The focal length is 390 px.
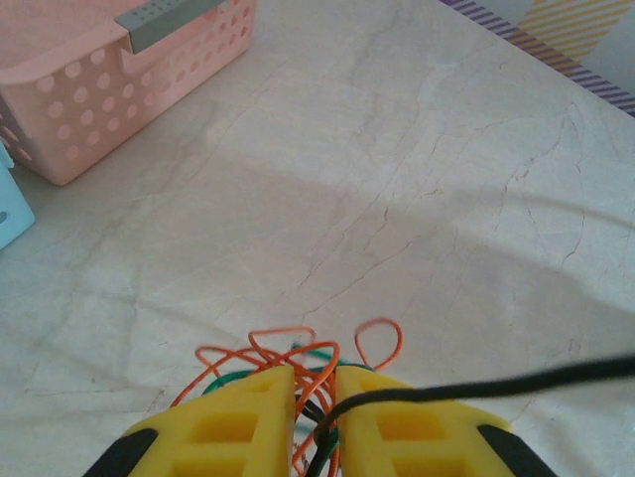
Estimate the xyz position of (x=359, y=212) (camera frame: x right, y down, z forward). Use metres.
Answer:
(0.032, -0.019, 0.265)

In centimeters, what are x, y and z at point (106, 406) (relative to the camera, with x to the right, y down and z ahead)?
(-9.5, 7.7, 17.8)

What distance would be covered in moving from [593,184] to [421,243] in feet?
0.635

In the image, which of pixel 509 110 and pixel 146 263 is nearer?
pixel 146 263

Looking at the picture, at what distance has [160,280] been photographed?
0.212m

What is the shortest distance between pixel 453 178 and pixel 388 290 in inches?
4.64

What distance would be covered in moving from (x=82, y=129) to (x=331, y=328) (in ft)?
0.569

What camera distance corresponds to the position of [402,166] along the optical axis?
29.5 cm

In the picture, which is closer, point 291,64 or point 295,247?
point 295,247

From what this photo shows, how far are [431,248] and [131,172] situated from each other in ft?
0.656

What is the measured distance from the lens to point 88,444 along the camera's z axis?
0.170m

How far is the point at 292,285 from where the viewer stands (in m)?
0.228

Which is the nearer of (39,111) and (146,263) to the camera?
(39,111)

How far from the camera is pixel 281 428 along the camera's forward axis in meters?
0.066

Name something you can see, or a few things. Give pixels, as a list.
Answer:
- black cable [516,383]

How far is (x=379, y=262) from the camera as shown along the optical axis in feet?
0.817

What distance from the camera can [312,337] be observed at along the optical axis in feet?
0.707

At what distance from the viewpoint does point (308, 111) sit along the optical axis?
302 mm
